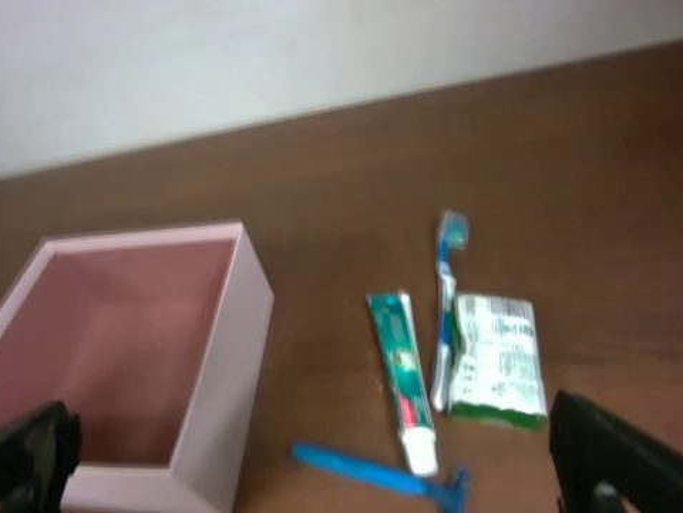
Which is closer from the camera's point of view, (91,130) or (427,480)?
(427,480)

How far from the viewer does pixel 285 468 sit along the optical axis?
0.31m

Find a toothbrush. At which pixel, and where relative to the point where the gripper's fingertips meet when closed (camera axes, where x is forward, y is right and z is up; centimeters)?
[447, 299], offset (28.3, 9.3, 0.0)

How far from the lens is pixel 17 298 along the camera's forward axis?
0.35 m

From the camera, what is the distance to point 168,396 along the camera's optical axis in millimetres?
361

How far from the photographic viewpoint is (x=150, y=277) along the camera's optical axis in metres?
0.41

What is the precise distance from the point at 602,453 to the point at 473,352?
0.792 ft

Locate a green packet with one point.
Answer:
(497, 356)

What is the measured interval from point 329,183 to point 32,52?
1.460 feet

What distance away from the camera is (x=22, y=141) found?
663 mm

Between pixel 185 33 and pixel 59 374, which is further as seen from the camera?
pixel 185 33

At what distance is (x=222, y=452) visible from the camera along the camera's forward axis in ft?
0.95

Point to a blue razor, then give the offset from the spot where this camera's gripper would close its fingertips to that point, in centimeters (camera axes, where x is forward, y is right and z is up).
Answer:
[376,475], offset (20.2, 3.2, -10.4)

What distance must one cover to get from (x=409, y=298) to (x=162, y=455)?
0.745 feet

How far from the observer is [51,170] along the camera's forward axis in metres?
0.67

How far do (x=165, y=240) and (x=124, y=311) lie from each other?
0.387 ft

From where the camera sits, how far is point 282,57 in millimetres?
602

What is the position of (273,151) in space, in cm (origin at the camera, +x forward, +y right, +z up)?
(59.1, -8.9, 13.5)

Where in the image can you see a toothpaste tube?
(400,374)

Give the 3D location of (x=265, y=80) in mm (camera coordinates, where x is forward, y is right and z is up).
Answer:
(623, -105, 241)
